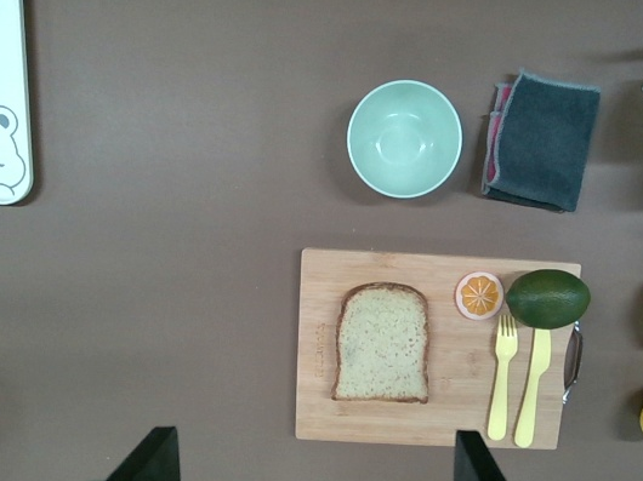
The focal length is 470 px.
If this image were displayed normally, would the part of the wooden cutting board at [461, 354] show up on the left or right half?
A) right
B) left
A)
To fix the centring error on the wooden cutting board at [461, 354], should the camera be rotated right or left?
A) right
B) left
A)
